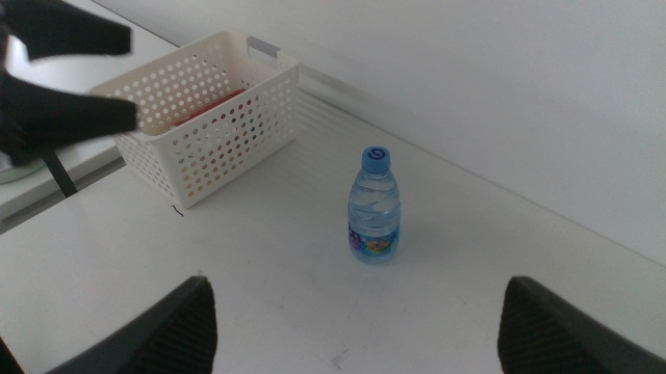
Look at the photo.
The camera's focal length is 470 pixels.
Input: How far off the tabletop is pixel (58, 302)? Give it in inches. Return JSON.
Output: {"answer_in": 0.0}
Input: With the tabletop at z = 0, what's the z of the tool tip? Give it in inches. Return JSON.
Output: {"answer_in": 15.9}
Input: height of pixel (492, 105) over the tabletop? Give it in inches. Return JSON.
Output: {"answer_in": 6.0}
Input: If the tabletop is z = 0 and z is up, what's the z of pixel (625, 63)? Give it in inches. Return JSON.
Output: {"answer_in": 10.3}
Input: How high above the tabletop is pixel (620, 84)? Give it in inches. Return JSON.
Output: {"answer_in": 9.3}
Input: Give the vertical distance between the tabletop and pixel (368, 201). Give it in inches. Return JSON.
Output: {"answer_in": 5.4}
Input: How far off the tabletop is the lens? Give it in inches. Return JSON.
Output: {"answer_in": 20.0}
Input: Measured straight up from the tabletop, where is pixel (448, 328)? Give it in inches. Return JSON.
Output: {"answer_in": 0.0}
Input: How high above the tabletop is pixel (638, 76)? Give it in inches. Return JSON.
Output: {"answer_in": 9.9}
